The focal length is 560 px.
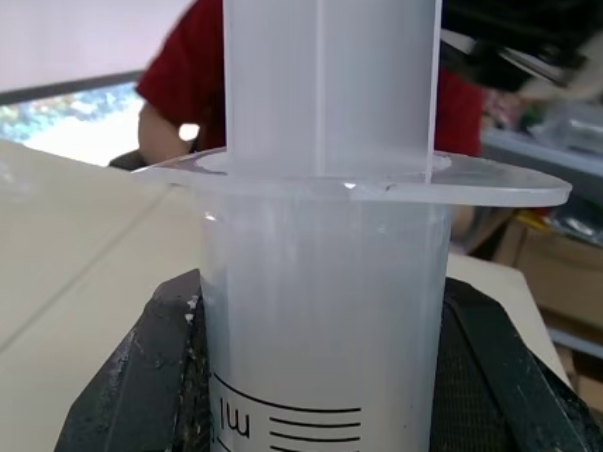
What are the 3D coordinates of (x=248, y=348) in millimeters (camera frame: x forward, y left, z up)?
(74, 7, -17)

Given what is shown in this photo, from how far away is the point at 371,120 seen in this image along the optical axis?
7.2 cm

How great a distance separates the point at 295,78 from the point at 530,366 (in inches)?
1.83

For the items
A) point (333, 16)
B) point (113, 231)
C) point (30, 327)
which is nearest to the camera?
point (333, 16)

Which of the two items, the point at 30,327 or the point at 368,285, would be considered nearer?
the point at 368,285

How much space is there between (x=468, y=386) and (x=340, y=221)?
0.091 feet

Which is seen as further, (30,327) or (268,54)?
(30,327)

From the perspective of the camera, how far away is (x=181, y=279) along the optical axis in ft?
0.29

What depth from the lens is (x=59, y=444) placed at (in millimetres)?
59

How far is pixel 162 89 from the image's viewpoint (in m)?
0.86

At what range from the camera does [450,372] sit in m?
0.08

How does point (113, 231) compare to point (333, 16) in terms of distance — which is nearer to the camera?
point (333, 16)

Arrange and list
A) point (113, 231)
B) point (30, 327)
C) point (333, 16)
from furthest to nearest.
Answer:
1. point (113, 231)
2. point (30, 327)
3. point (333, 16)

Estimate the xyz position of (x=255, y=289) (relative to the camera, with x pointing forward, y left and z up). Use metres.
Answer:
(0.073, 0.006, -0.008)

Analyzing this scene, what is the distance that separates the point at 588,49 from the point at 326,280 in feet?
0.61

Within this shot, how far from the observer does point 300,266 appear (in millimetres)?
70

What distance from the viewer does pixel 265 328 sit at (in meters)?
0.07

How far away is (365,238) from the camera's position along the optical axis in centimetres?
7.0

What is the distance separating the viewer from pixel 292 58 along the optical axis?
0.07 metres

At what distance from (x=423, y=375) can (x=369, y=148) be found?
0.03m

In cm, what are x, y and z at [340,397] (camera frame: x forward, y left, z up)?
(7.3, -0.5, -2.3)

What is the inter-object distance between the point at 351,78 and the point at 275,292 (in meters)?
0.03

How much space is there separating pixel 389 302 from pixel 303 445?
0.074ft
